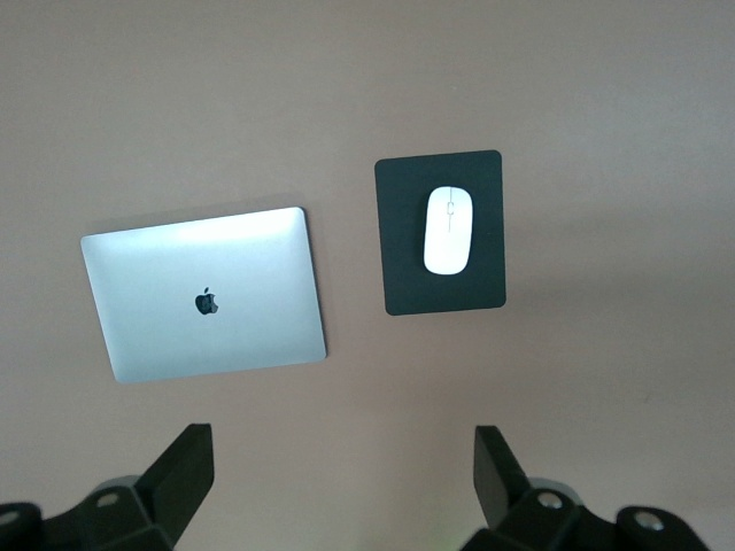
Q1. If a gripper is opened to exactly fit the white mouse and then used on the laptop, would the opening be too narrow or too wide?
A1. too narrow

Q2. Approaching the laptop to sweep it over to the white mouse: come at it from the right or left, in camera terms?
A2. left

Q3. After a horizontal flip of the image, would the white mouse sit on the right side of the laptop?
A3. no

Q4. Which of the laptop or the white mouse could be photographed in full against the smaller backdrop?
A4. the white mouse

